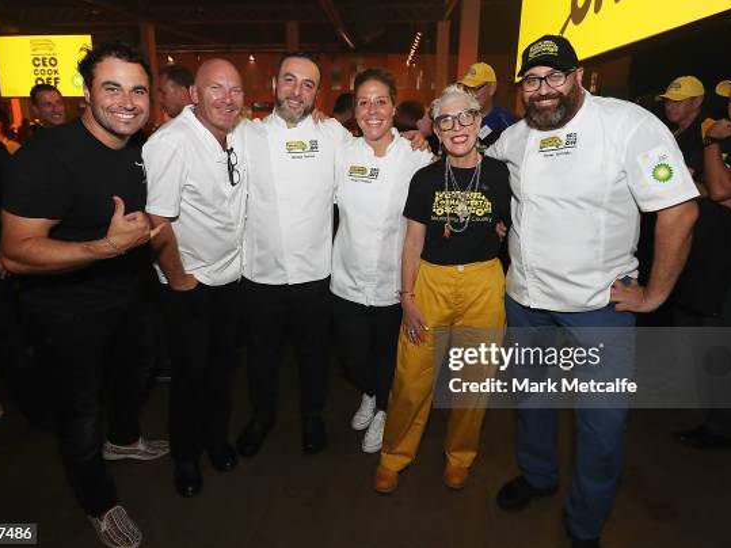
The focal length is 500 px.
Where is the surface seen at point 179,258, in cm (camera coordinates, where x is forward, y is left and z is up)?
(215, 80, 7)

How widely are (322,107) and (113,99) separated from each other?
1879 centimetres

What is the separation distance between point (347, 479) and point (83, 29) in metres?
17.1

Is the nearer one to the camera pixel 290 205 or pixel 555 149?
pixel 555 149

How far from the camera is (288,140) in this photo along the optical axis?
95.4 inches

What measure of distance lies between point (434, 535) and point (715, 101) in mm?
4534

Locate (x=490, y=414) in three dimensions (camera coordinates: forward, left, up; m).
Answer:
(3.22, -0.80, -0.90)

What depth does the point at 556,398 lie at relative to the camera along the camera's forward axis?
2.31 metres

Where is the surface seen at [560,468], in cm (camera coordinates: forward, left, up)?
(268, -104, -104)

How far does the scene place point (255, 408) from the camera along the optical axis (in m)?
2.76

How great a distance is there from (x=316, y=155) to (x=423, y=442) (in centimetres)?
173

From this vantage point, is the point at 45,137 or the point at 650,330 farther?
the point at 650,330

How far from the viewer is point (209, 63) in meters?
2.20

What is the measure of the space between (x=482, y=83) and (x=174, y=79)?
7.76 feet

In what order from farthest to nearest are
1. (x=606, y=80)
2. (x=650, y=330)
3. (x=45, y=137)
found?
1. (x=606, y=80)
2. (x=650, y=330)
3. (x=45, y=137)

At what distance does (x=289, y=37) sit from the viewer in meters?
14.4

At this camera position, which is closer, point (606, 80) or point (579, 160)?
point (579, 160)

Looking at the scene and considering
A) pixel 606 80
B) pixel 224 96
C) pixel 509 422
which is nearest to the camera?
pixel 224 96

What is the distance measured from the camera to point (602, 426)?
1.93 meters

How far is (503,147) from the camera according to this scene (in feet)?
7.31

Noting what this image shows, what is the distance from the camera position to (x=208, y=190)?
2.18 m

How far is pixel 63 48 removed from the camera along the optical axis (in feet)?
29.5

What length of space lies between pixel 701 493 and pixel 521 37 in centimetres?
480
